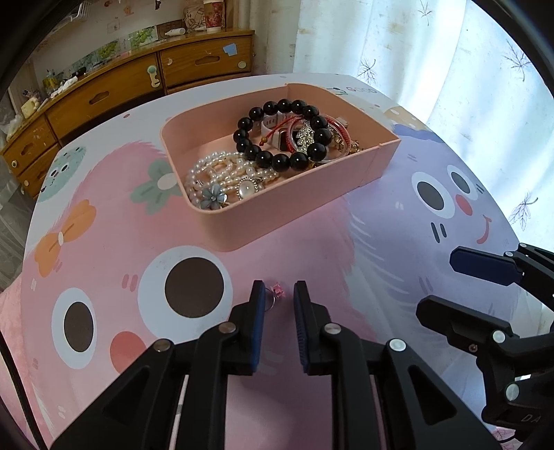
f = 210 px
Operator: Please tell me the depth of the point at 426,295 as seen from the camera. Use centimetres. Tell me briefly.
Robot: Looks like 13.2 cm.
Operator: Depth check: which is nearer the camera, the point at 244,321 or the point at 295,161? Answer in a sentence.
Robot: The point at 244,321 is in front.
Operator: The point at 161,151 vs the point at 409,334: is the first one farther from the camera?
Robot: yes
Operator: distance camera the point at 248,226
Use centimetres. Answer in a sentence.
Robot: Its depth is about 13.0 cm.
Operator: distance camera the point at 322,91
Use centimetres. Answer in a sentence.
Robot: I'd estimate 19.1 cm.
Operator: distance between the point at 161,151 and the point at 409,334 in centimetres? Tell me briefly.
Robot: ~28.4 cm
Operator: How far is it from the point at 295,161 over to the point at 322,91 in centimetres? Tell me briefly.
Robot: Best guess: 11.5 cm.
